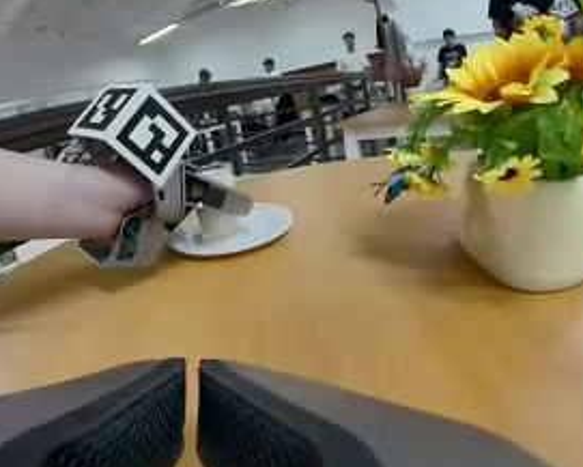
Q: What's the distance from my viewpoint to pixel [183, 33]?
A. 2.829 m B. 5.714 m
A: B.
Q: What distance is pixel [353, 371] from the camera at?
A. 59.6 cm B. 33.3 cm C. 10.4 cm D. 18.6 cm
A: D.
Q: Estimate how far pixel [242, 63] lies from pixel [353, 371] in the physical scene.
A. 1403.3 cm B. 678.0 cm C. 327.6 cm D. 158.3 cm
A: B.
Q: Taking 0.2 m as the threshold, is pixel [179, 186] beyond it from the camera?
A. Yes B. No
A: A.
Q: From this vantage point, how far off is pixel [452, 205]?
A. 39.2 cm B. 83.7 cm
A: A.
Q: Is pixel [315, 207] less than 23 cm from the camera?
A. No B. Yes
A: A.
